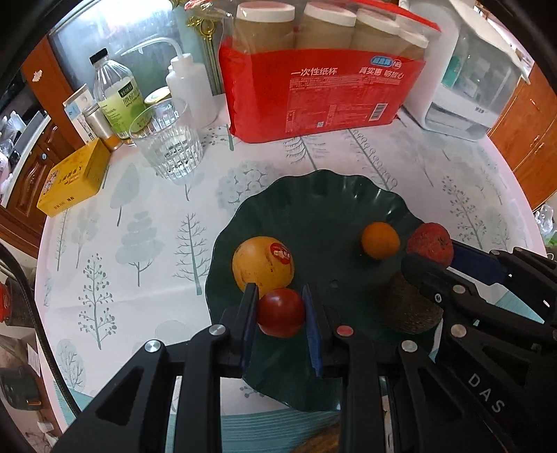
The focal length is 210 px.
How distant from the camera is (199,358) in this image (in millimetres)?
60

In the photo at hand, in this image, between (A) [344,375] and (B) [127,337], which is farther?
(B) [127,337]

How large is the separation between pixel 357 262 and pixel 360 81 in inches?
8.60

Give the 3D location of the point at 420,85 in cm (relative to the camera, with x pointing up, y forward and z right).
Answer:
(26.3, 24.0, 25.0)

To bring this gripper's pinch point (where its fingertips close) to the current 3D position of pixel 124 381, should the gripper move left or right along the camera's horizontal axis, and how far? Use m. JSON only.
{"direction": "left", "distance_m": 0.051}

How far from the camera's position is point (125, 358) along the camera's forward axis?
0.559 feet

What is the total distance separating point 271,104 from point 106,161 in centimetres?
31.6

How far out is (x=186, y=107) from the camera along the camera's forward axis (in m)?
0.20

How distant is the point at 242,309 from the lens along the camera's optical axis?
0.306 ft

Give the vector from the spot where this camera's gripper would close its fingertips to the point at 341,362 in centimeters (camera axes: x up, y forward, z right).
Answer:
(-1.1, -6.5, 2.4)

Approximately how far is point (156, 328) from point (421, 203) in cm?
35.9

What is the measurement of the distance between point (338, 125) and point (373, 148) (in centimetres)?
6.3

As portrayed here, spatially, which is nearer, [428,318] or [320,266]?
[428,318]

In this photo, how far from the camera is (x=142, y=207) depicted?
246 millimetres

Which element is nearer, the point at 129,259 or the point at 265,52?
the point at 265,52

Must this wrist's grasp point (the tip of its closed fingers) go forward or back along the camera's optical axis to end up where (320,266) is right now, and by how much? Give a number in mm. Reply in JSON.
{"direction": "forward", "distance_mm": 75}

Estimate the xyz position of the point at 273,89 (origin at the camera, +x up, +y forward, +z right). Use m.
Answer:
(0.157, 0.190, -0.004)

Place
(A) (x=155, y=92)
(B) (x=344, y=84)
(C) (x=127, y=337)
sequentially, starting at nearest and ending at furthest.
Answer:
(C) (x=127, y=337) → (B) (x=344, y=84) → (A) (x=155, y=92)

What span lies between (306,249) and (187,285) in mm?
129

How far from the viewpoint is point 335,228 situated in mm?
220

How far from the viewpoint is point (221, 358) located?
0.07m

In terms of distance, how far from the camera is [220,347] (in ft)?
0.23

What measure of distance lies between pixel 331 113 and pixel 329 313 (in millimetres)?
263

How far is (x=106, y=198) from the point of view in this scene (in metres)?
0.26

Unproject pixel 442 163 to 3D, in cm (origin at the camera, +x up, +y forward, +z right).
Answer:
(12.5, 27.3, 28.6)

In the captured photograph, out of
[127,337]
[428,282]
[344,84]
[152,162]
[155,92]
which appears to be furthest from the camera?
[155,92]

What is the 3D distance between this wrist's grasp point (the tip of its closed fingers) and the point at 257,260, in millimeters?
36
